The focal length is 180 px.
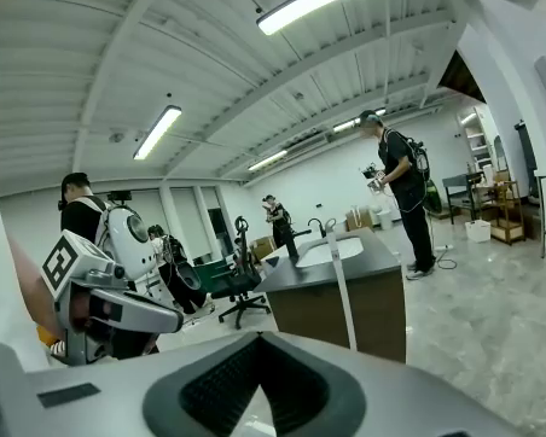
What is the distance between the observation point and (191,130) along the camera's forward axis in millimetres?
2866

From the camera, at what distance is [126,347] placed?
5.98 inches

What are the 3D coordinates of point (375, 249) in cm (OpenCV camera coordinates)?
(38.0, 10.7, 62.8)

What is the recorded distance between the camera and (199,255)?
13.649ft

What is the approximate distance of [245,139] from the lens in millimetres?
3821

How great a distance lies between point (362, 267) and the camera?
1.657ft

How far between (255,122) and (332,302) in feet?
11.523

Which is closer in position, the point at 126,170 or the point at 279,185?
the point at 126,170

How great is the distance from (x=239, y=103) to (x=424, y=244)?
301.4 cm

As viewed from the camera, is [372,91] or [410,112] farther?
[410,112]

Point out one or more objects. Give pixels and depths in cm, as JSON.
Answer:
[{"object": "broom", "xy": [343, 301], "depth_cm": 46.6}]

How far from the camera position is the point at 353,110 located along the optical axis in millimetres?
3432

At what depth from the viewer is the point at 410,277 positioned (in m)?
1.626

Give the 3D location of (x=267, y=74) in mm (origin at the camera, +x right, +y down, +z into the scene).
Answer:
(-53, -1980, 2212)

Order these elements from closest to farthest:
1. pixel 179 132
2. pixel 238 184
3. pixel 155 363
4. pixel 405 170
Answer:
pixel 155 363 → pixel 405 170 → pixel 179 132 → pixel 238 184

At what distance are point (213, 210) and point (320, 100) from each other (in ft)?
11.663

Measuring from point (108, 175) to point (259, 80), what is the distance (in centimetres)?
298.4

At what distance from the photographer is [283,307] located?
618mm
